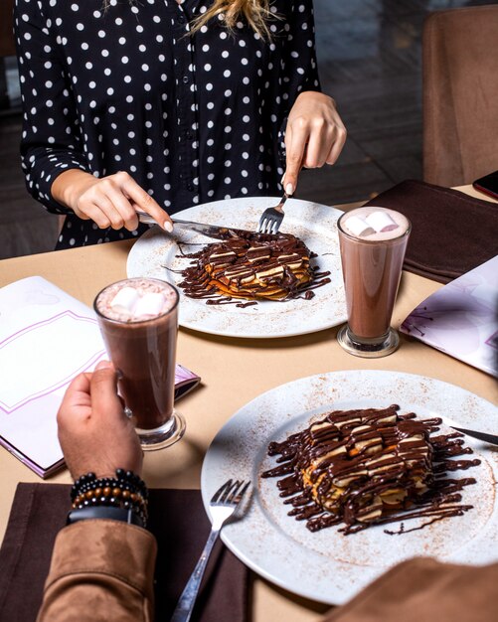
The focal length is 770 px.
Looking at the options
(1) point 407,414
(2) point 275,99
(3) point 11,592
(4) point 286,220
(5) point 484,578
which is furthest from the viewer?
(2) point 275,99

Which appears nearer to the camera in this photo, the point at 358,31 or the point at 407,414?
the point at 407,414

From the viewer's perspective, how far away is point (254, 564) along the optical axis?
766mm

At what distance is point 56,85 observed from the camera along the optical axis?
5.11 ft

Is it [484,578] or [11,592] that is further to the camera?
[11,592]

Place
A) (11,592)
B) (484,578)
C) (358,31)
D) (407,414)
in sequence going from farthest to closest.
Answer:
(358,31) → (407,414) → (11,592) → (484,578)

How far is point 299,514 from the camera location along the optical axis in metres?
0.84

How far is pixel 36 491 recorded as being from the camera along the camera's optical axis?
88 cm

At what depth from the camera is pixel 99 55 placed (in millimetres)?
1523

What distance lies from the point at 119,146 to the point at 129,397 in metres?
0.83

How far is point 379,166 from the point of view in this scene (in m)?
3.47

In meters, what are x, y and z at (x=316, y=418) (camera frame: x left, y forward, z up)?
(-0.08, 0.96, -0.13)

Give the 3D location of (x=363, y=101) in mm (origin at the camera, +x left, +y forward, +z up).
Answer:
(-589, 3965, 1078)

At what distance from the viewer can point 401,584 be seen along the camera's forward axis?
0.49 metres

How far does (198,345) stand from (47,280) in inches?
11.6

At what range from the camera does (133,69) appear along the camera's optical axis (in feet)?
5.03

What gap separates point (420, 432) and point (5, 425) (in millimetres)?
508

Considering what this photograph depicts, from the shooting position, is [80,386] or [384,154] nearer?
[80,386]

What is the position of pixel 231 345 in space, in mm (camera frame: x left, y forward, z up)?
(26, 1132, -50)

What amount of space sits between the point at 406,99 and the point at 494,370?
126 inches

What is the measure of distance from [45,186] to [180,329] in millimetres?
500

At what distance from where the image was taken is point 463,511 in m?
0.84

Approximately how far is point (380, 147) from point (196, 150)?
2114 millimetres
